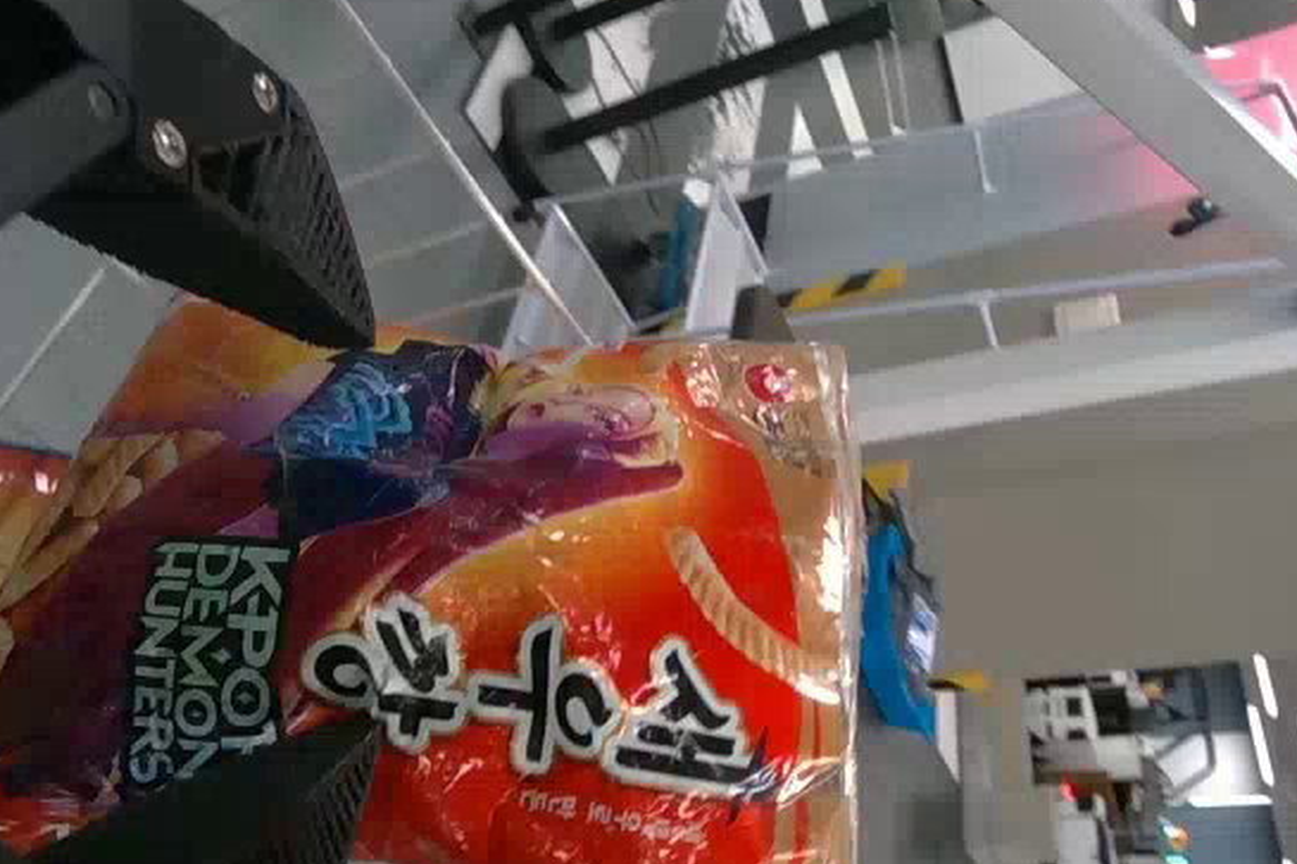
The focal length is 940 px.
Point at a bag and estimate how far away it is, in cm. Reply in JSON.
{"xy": [569, 570], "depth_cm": 19.2}
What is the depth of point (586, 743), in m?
0.19
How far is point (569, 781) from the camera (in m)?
0.19
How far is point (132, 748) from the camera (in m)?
0.18
